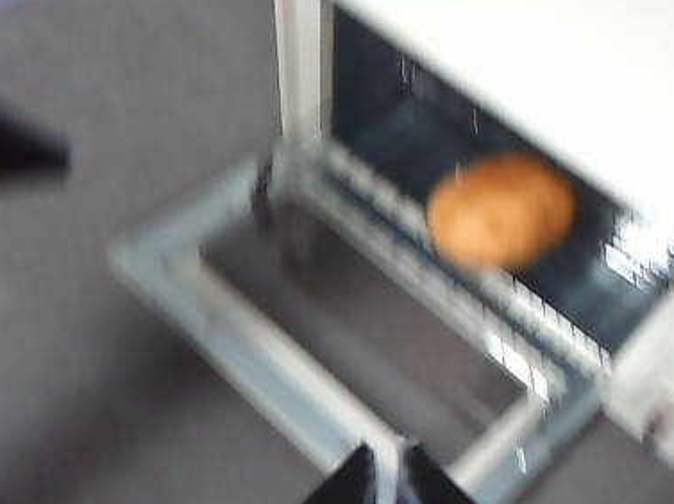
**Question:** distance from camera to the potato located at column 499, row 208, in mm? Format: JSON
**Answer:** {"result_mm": 499}

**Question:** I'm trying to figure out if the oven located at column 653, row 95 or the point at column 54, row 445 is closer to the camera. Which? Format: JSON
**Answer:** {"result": "oven located at column 653, row 95"}

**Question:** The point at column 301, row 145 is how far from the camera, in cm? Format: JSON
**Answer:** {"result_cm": 59.8}

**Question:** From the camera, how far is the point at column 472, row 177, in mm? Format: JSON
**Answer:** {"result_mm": 523}

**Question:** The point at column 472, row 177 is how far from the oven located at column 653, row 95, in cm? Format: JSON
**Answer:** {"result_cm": 15.3}

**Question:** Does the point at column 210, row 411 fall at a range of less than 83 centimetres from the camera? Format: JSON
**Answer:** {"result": true}

